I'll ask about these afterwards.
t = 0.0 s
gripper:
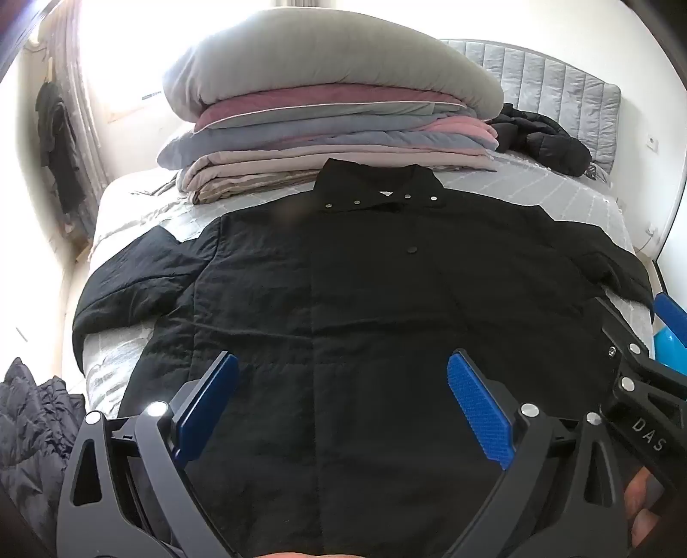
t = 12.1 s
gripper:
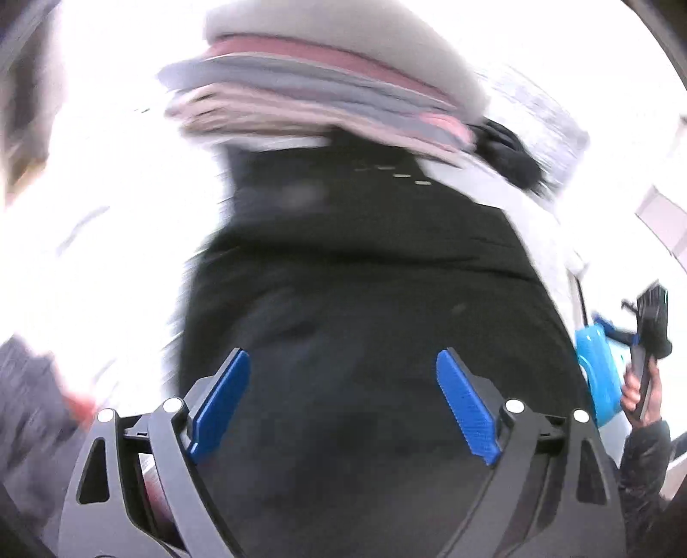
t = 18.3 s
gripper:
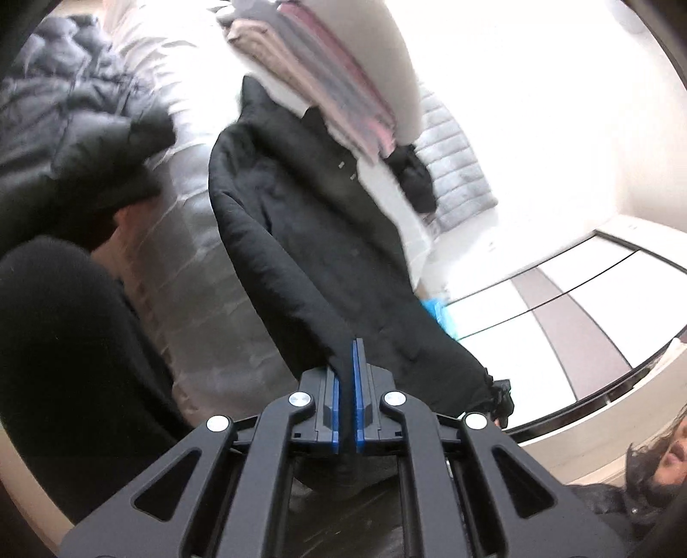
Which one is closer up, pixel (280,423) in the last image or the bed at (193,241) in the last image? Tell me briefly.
Pixel (280,423) in the last image, it seems.

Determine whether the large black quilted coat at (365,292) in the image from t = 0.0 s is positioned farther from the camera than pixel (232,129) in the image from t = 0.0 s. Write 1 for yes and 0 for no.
0

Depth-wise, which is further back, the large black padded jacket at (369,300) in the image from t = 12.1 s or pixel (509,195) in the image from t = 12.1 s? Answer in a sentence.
That would be pixel (509,195) in the image from t = 12.1 s.

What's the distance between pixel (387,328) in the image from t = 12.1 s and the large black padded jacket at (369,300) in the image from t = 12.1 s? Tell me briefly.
About 3.5 centimetres.

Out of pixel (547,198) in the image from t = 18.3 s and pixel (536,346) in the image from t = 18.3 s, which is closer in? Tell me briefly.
Looks like pixel (536,346) in the image from t = 18.3 s.

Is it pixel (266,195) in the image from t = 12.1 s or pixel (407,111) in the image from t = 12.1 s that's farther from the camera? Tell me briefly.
Farther: pixel (407,111) in the image from t = 12.1 s

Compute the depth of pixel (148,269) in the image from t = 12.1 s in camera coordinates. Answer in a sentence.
It's 20.7 centimetres away.

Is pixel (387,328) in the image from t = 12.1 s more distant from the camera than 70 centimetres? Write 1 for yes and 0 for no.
0

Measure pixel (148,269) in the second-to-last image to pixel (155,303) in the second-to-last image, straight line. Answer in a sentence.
I'd say 4.2 centimetres.

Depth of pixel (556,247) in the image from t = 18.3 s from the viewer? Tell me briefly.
Looks like 179.5 centimetres.

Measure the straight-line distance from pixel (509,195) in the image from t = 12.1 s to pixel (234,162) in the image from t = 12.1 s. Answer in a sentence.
That's roughly 106.1 centimetres.

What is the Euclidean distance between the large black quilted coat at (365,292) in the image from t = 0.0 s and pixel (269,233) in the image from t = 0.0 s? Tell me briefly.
Close to 17.3 centimetres.

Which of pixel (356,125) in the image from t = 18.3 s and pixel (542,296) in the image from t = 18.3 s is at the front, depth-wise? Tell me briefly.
Closer: pixel (356,125) in the image from t = 18.3 s

